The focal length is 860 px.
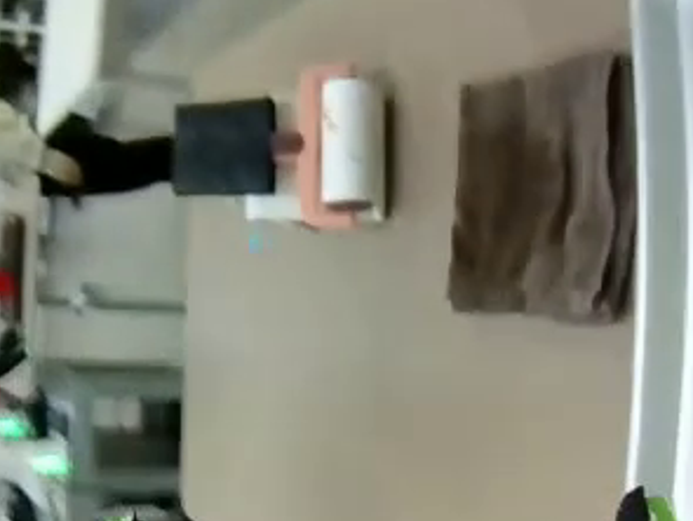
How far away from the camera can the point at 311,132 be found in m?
0.695

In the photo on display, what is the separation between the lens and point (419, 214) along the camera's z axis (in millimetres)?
667

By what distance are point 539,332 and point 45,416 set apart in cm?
219.6

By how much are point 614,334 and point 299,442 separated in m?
0.399

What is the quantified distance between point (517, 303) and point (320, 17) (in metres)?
0.402

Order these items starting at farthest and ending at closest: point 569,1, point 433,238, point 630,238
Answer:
1. point 433,238
2. point 569,1
3. point 630,238

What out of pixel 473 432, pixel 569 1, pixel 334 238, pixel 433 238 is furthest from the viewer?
pixel 334 238

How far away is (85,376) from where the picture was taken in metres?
2.381

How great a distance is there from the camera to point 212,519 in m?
0.987

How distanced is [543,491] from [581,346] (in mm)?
97

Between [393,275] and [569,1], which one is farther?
[393,275]

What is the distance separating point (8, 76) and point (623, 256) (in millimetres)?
4691

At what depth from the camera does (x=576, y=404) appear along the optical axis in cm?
51.1

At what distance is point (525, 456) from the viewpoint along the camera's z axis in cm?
54.6

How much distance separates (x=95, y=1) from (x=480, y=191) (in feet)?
4.583

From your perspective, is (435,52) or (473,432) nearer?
(473,432)

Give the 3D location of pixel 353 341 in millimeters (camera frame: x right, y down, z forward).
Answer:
(7, 70, 740)

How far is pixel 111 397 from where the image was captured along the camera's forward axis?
2592mm

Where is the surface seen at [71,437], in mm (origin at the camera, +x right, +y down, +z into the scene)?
(-737, 484, 2205)

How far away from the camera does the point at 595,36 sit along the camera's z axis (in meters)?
0.512

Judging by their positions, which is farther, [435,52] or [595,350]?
[435,52]

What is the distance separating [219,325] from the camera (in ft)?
3.274

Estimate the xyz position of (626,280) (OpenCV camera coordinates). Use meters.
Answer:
(0.163, 0.011, 0.482)
